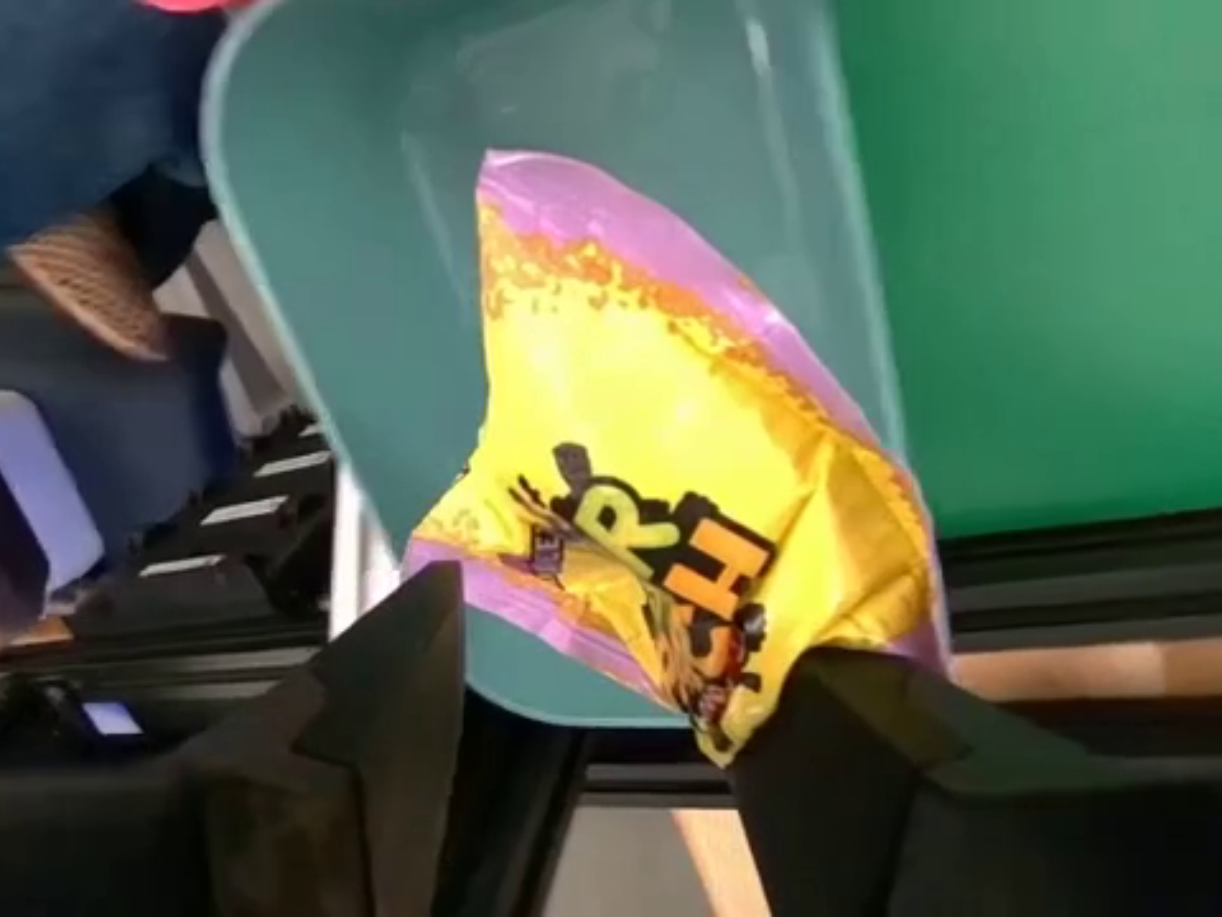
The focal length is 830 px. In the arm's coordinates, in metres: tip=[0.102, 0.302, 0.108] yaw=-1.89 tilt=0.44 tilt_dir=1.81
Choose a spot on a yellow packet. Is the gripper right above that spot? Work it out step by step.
Yellow packet: pixel (681, 523)
Going straight down, the gripper lands at: (589, 593)
Error right in the picture ≈ 0.012 m
Error up in the picture ≈ 0.020 m
Picture right, in the arm's axes = (cos(yaw), sin(yaw)) = (cos(-1.89), sin(-1.89)) = (-0.314, -0.949)
Picture up, in the arm's axes = (-sin(yaw), cos(yaw)) = (0.949, -0.314)
Move = error right × picture right + error up × picture up = 0.012 × (-0.314, -0.949) + 0.020 × (0.949, -0.314) = (0.015, -0.018) m
Goal = tip + move = (0.102, 0.302) + (0.015, -0.018) = (0.117, 0.284) m
Distance to move = √(0.015² + (-0.018)²) = 0.023 m
Lined up (within 0.02 m)? 0.023 ≥ 0.02, so no
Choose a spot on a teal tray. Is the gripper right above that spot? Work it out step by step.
Teal tray: pixel (370, 90)
Going straight down, the gripper lands at: (589, 593)
Error right in the picture ≈ -0.081 m
Error up in the picture ≈ 0.043 m
Picture right, in the arm's axes = (cos(yaw), sin(yaw)) = (cos(-1.89), sin(-1.89)) = (-0.314, -0.949)
Picture up, in the arm's axes = (-sin(yaw), cos(yaw)) = (0.949, -0.314)
Move = error right × picture right + error up × picture up = -0.081 × (-0.314, -0.949) + 0.043 × (0.949, -0.314) = (0.066, 0.063) m
Goal = tip + move = (0.102, 0.302) + (0.066, 0.063) = (0.168, 0.365) m
Distance to move = √(0.066² + 0.063²) = 0.091 m
Lined up (within 0.02 m)? 0.091 ≥ 0.02, so no
